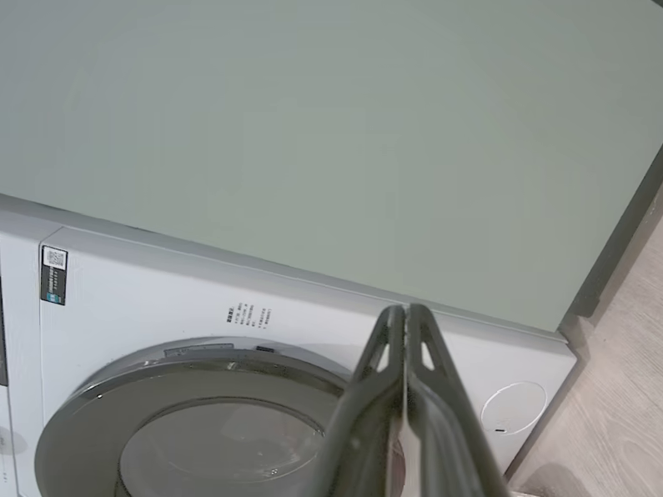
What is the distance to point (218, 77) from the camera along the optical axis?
445mm

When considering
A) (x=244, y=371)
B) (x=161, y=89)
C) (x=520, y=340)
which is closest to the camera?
(x=161, y=89)

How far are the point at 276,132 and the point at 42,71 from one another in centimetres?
21.8

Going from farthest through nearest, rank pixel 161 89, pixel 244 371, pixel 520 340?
pixel 520 340
pixel 244 371
pixel 161 89

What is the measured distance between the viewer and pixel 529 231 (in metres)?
0.510

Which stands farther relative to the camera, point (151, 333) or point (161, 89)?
point (151, 333)

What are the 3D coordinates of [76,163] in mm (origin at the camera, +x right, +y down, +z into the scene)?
(-257, -86, 471)

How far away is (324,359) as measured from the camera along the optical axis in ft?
1.809

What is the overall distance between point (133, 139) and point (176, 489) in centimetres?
55.0

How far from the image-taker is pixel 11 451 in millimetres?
604

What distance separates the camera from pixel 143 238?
510 mm

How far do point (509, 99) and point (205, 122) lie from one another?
33.3cm

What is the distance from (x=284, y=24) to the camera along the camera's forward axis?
1.408 feet

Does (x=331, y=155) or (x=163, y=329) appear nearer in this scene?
(x=331, y=155)

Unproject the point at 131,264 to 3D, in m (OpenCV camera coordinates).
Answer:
(-0.220, 0.020, 0.500)

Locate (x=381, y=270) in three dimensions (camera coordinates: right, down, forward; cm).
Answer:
(6.5, 2.9, 52.3)

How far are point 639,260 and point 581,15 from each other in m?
0.364

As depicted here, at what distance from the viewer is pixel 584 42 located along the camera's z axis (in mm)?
435

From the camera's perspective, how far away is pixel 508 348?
1.850 feet

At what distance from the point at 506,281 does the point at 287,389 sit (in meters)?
0.330

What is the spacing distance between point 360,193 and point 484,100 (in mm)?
177

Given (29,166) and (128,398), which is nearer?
(29,166)

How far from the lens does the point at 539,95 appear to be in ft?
1.488
